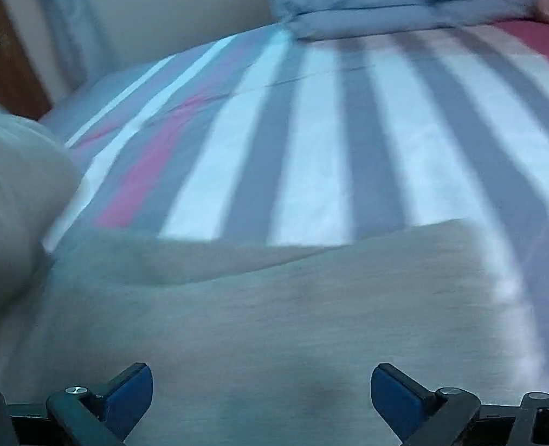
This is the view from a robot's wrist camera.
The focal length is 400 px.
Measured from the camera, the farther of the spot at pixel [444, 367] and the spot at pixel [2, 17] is the spot at pixel [2, 17].
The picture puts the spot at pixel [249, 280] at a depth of 24.3 centimetres.
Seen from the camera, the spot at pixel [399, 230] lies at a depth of 25.2 centimetres.
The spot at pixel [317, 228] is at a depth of 27.7 centimetres.
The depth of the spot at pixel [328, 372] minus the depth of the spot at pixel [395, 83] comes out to -26.4 centimetres.
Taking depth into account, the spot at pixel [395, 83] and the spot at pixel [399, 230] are 27.0 centimetres apart.
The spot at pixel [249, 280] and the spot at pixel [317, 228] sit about 6.4 centimetres from each other.
